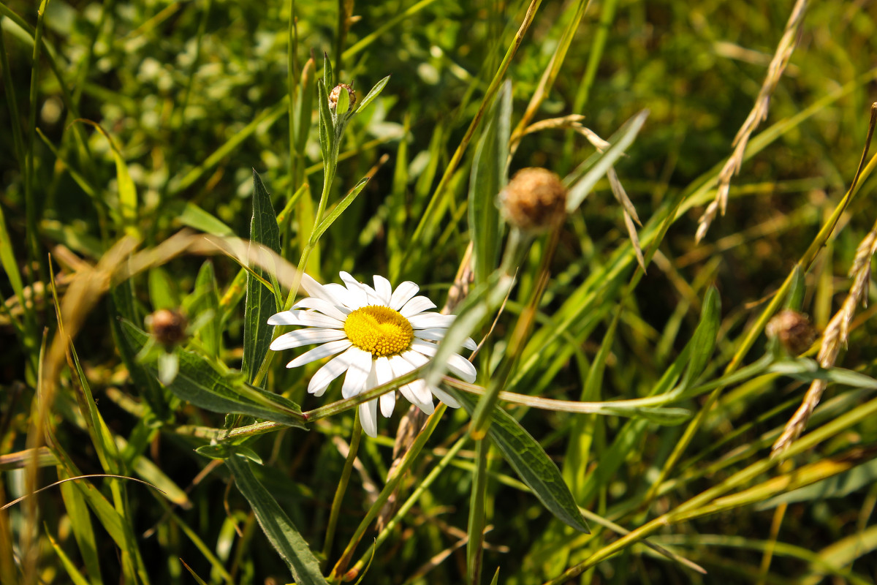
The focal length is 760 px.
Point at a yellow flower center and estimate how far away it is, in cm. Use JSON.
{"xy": [378, 330], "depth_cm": 17.8}
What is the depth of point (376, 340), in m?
0.176
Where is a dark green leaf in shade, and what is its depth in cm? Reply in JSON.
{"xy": [255, 289], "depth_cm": 17.7}
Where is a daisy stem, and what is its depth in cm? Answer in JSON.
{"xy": [342, 488], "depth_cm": 18.2}
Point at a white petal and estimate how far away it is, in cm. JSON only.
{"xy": [306, 338], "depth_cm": 17.3}
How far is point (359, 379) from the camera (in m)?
0.169
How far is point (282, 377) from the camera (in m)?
0.240
